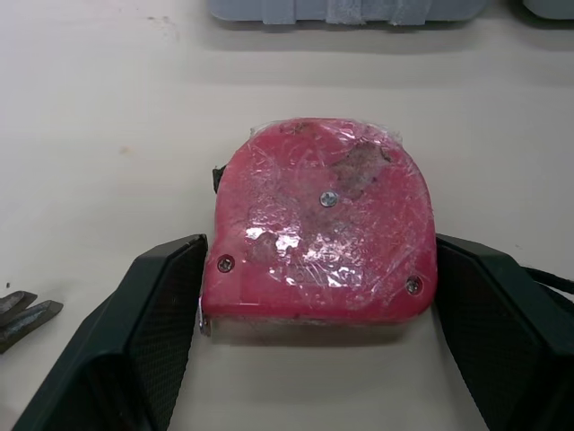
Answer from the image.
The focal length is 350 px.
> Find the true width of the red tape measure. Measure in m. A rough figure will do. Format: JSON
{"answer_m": 0.05}
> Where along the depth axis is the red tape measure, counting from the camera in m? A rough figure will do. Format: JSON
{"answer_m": 0.08}
